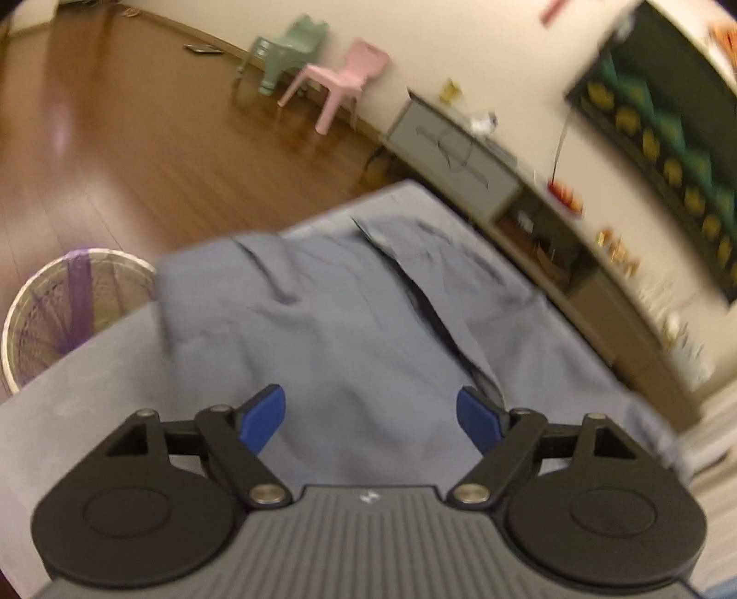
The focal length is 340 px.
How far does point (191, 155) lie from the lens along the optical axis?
3.427 ft

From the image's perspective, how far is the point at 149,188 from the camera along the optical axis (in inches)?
34.47

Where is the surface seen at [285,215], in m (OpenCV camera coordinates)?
(-0.287, -0.323, 1.082)

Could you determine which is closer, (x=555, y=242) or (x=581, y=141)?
(x=581, y=141)

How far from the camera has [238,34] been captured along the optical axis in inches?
67.86

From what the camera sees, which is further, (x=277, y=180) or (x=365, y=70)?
(x=365, y=70)

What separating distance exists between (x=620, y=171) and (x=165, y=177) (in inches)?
75.51

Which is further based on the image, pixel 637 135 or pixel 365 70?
pixel 365 70

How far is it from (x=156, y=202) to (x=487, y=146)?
49.49 inches

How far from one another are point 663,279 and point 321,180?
68.90 inches

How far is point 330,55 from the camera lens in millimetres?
1603

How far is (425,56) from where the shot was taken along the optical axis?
4.569 ft

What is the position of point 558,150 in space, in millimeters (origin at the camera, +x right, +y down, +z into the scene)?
(897, -783, 1342)

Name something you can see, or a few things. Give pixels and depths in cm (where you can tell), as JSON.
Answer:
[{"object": "grey-blue garment", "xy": [349, 322]}, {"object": "light grey table", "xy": [92, 414], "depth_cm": 16.8}, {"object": "pink chair", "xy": [341, 78], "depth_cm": 147.6}, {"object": "green chair", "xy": [286, 50], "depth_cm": 141.0}, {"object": "round woven basket", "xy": [69, 308]}, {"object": "low cabinet", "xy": [460, 152], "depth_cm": 130.5}]

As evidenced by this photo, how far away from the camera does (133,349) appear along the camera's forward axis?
211 mm

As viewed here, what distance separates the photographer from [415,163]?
1.427 meters

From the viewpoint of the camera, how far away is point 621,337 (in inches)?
50.81

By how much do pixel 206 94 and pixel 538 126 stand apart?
1660mm
